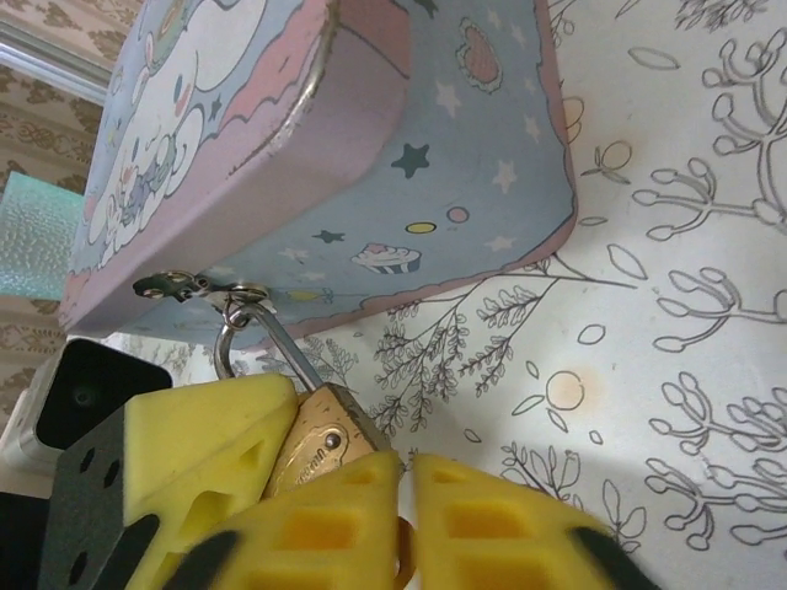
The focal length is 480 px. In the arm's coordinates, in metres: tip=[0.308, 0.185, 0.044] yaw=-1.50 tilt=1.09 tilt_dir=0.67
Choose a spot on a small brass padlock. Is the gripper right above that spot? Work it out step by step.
Small brass padlock: pixel (332, 433)
Where the gripper would land: (502, 477)
Error right in the picture ≈ -0.011 m
Error up in the picture ≈ 0.009 m
Picture right, in the arm's axes = (cos(yaw), sin(yaw)) = (cos(-1.50), sin(-1.50)) = (0.071, -0.997)
Picture up, in the arm's axes = (-sin(yaw), cos(yaw)) = (0.997, 0.071)
Move = error right × picture right + error up × picture up = -0.011 × (0.071, -0.997) + 0.009 × (0.997, 0.071) = (0.008, 0.012) m
Goal = tip + move = (0.308, 0.185) + (0.008, 0.012) = (0.316, 0.197) m
Length of the move = √(0.008² + 0.012²) = 0.014 m
Lined up (within 0.02 m)? 0.014 < 0.02, so yes
